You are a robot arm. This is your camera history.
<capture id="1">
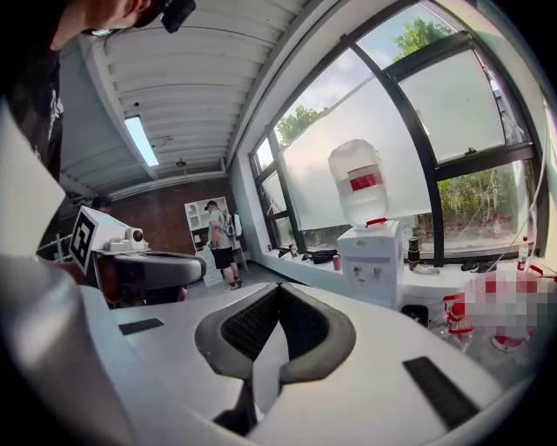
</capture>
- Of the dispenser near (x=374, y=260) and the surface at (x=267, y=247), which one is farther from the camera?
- the surface at (x=267, y=247)
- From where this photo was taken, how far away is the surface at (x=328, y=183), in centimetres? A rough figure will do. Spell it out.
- one hundred forty-six centimetres
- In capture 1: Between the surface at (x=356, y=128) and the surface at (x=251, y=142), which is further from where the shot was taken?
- the surface at (x=251, y=142)
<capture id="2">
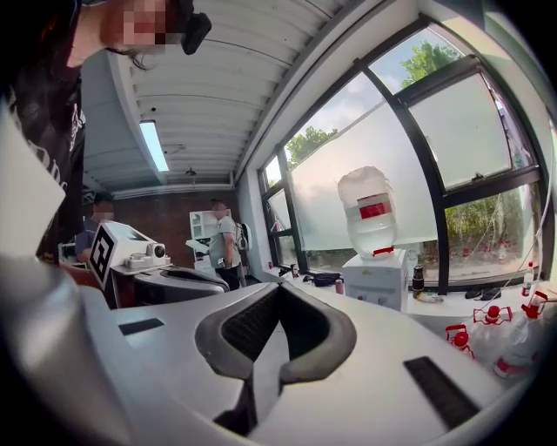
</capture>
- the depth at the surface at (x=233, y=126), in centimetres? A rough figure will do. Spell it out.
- one hundred eighty-six centimetres
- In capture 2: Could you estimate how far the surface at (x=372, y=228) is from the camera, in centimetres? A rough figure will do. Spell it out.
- fifty-seven centimetres
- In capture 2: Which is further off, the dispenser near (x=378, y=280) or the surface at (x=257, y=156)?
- the surface at (x=257, y=156)
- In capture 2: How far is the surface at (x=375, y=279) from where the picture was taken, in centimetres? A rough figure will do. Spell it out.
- fifty-two centimetres
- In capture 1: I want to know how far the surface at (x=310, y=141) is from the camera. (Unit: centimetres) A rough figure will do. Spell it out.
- one hundred forty-nine centimetres
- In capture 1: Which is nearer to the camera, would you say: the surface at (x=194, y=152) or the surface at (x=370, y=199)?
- the surface at (x=370, y=199)
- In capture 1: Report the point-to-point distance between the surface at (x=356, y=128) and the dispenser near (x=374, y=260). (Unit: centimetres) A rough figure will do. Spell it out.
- one hundred nineteen centimetres
